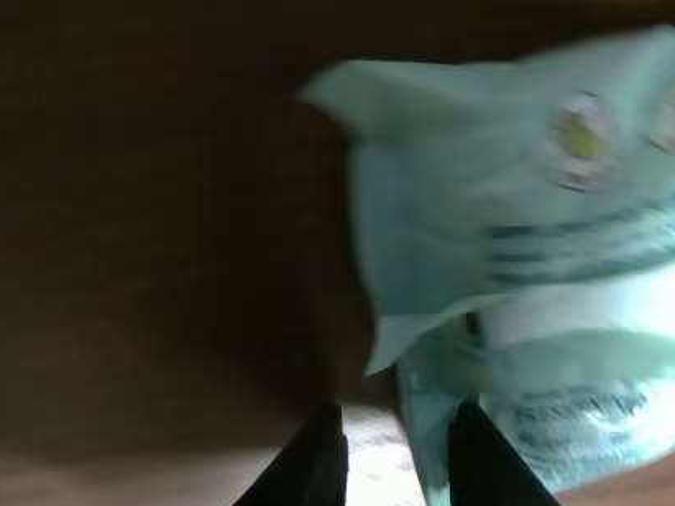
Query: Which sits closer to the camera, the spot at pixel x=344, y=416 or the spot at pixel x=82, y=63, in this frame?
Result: spot at pixel x=82, y=63
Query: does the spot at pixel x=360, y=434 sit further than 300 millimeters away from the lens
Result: No
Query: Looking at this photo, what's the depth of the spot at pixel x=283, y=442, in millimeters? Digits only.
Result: 100
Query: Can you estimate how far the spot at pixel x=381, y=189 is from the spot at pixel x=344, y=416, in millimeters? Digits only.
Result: 43
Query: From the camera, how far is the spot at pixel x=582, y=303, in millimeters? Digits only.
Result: 80
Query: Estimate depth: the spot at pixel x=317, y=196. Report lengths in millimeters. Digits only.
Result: 88
